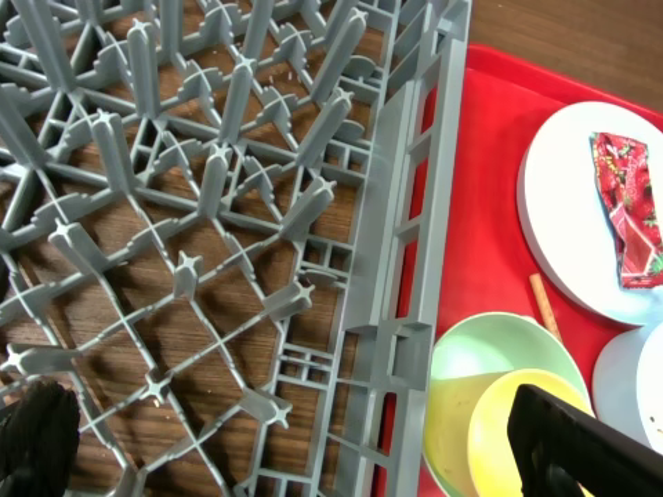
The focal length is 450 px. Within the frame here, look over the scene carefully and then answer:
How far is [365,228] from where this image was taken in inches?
11.53

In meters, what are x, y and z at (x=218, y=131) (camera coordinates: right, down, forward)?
(-0.072, -0.074, 0.280)

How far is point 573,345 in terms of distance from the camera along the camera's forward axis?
352 mm

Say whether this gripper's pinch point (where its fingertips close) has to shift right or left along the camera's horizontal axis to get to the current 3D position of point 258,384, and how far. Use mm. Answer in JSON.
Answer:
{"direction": "left", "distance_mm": 35}

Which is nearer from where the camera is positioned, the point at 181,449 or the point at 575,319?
the point at 181,449

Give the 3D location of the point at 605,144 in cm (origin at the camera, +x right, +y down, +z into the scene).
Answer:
(23.0, -8.8, 39.7)

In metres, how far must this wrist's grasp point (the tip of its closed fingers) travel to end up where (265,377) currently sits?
0.184

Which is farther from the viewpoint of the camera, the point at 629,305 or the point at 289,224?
the point at 629,305

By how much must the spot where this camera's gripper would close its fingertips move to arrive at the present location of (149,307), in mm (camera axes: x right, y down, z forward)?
(-92, -1, 146)

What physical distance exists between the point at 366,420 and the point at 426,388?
0.149 feet

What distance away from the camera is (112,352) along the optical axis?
0.248m

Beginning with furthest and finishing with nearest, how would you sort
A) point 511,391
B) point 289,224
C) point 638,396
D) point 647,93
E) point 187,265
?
point 647,93 > point 638,396 > point 289,224 > point 511,391 > point 187,265

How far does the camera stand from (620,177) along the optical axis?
394 millimetres

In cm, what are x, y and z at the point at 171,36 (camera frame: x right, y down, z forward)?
(-10.4, -13.9, 28.4)

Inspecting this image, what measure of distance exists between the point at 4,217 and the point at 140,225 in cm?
7.3

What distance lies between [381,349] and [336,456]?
0.268ft

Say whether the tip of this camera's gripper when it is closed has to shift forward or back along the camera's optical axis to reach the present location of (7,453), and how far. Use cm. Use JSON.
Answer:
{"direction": "back", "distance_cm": 2.6}

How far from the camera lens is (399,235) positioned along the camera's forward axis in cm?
25.2

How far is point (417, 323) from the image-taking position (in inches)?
8.27

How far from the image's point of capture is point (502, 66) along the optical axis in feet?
1.261

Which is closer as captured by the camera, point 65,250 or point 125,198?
point 65,250

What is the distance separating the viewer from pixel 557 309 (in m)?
0.356

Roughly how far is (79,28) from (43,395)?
0.918 feet

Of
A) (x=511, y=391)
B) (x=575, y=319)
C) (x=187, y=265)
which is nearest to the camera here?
(x=187, y=265)

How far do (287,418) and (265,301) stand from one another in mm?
73

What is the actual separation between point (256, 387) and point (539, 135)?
286 millimetres

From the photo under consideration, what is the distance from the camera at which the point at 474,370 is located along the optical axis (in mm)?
315
